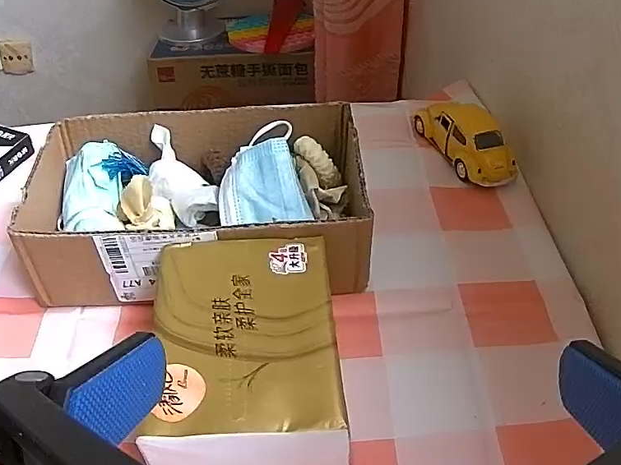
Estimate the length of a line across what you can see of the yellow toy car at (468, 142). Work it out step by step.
True size ≈ 5.2 cm
Endpoints: (449, 161), (494, 118)
Apparent size = √((494 - 449)² + (161 - 118)²) = 62 px
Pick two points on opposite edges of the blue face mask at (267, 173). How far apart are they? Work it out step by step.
True size ≈ 4.9 cm
Endpoints: (222, 179), (296, 170)
Apparent size = √((296 - 222)² + (179 - 170)²) = 75 px
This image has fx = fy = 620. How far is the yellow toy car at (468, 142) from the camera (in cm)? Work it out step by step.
Distance from the camera = focal length × true size / apparent size = 620 × 5.2 / 62 = 52.0 cm
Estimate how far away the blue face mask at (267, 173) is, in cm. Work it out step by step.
Distance from the camera = focal length × true size / apparent size = 620 × 4.9 / 75 = 40.5 cm
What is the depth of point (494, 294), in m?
0.401
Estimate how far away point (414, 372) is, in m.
0.349
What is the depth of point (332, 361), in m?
0.282
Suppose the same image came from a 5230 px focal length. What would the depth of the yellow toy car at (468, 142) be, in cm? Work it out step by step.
Distance from the camera = focal length × true size / apparent size = 5230 × 5.2 / 62 = 438.6 cm
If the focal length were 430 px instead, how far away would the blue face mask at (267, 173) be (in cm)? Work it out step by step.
Distance from the camera = focal length × true size / apparent size = 430 × 4.9 / 75 = 28.1 cm
